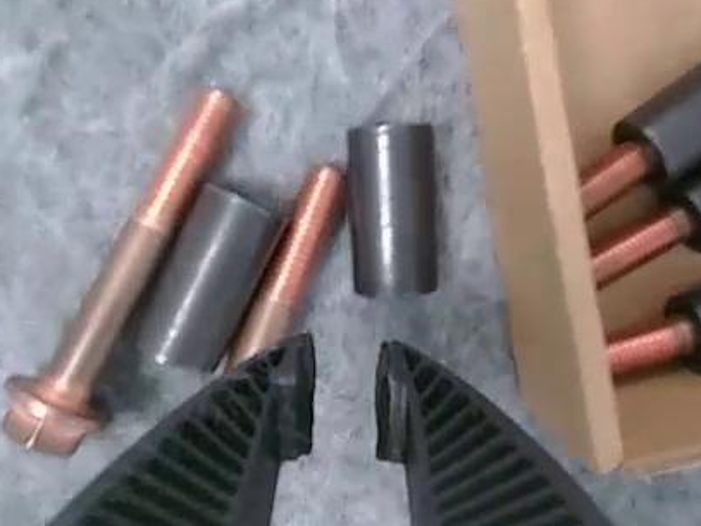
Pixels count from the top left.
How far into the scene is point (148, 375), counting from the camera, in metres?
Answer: Point (148, 375) has a depth from the camera of 0.170 metres.
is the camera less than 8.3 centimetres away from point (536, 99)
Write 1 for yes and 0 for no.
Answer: 0
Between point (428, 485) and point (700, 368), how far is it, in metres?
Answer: The estimated distance from point (428, 485) to point (700, 368) is 0.102 metres.
